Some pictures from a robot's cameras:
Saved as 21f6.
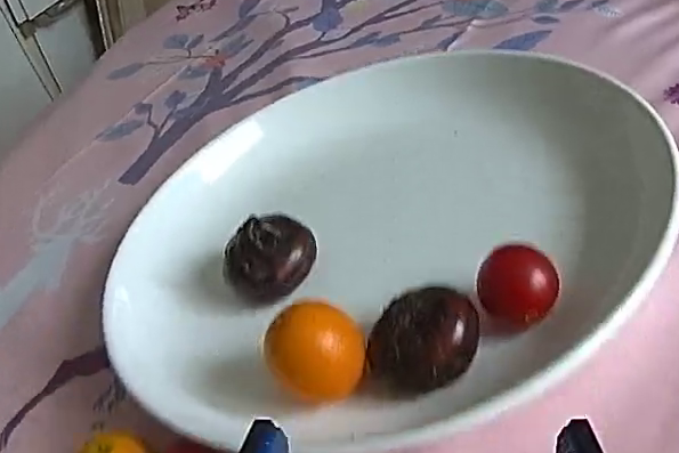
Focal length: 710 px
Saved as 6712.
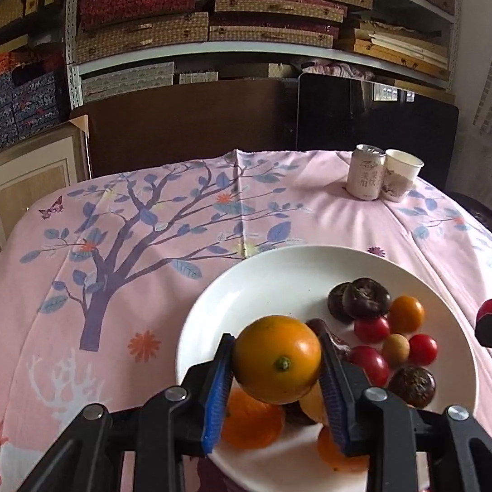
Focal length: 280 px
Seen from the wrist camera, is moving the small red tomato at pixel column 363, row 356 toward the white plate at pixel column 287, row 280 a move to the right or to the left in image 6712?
left
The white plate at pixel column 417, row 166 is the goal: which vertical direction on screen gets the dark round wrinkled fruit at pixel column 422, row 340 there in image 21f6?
up
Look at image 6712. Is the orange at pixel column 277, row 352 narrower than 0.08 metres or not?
yes
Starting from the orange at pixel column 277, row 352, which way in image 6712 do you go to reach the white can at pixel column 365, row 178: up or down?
up
